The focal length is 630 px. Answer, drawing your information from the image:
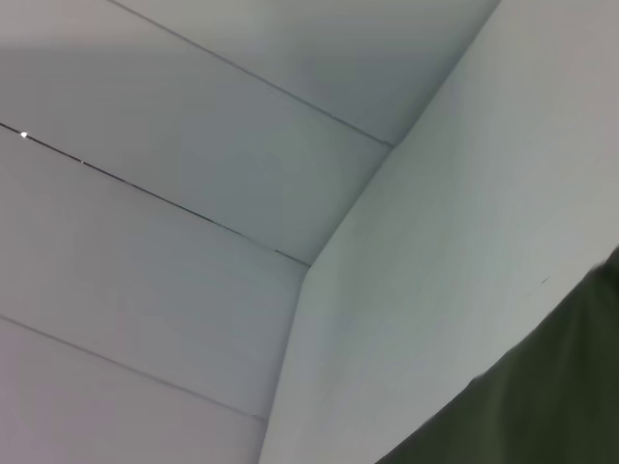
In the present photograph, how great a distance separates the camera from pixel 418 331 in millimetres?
665

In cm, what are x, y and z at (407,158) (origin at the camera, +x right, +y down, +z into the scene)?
(16.1, -12.1, 103.2)

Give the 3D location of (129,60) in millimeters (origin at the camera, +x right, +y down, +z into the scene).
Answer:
(-315, -300, 1122)

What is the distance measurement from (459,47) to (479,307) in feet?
1.878

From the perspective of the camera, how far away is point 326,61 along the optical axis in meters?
1.058

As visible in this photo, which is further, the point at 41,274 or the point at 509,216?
the point at 41,274

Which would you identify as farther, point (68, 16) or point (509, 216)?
point (68, 16)

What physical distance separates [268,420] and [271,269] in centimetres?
33.4

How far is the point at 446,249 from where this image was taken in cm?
69.5

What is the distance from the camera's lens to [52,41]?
1122 mm

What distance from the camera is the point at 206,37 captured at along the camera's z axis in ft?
3.501

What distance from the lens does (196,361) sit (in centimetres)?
114.7

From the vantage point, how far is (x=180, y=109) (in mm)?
1171

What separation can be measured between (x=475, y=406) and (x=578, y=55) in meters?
0.351

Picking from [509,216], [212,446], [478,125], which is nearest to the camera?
[509,216]

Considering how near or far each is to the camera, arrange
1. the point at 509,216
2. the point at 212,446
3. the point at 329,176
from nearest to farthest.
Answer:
the point at 509,216 → the point at 212,446 → the point at 329,176

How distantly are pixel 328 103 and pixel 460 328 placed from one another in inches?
24.69

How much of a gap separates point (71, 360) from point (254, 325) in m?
0.341

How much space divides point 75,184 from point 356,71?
60.5 cm

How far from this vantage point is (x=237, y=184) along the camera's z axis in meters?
1.266

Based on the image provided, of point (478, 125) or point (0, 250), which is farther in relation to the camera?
point (0, 250)

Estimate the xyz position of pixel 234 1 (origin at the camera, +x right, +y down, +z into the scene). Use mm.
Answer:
(-119, -368, 1016)

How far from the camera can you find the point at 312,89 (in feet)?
3.601
